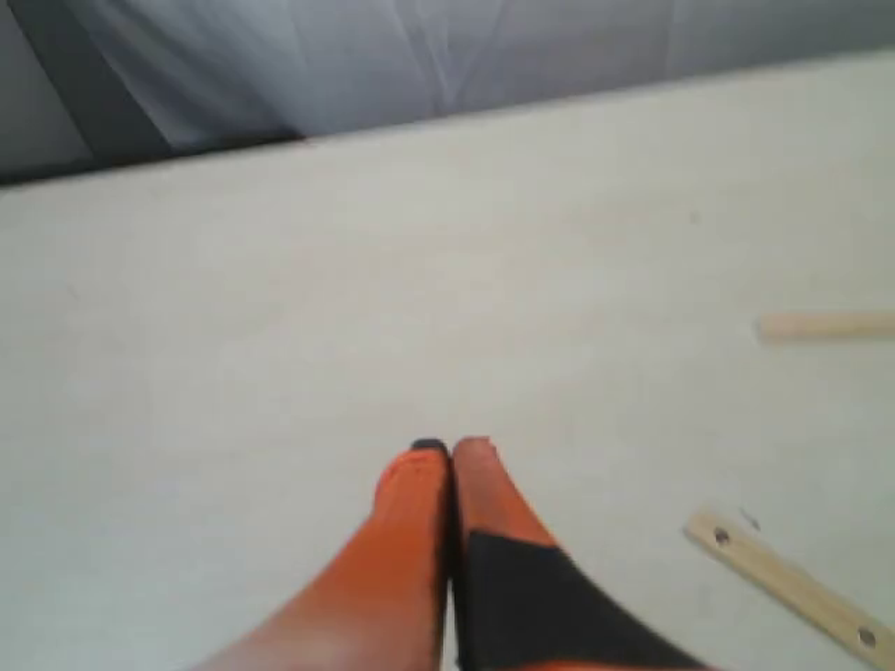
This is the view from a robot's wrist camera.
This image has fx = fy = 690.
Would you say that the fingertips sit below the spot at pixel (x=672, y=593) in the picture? No.
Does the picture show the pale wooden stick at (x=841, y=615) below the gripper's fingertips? Yes.
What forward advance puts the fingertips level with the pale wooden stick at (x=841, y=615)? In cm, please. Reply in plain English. About 16.5 centimetres, forward only.
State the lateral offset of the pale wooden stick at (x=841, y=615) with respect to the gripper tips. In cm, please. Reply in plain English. Looks like 19.3 centimetres to the right.
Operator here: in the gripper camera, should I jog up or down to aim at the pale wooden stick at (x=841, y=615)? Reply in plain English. Should be down.
